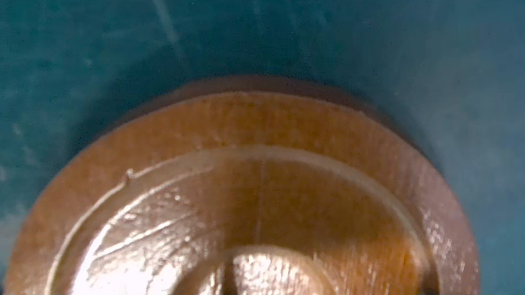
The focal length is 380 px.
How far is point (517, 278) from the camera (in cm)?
11.0
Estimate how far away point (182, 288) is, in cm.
8.5
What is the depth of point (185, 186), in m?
0.078
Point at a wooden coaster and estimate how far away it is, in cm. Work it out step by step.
Location: (258, 175)
Edges: (13, 256), (478, 280)
Size in the image = √((478 − 13)² + (280 − 256)²) = 466 px
True size ≈ 10.5 cm
Depth = focal length × true size / size in the image = 380 × 10.5 / 466 = 8.6 cm
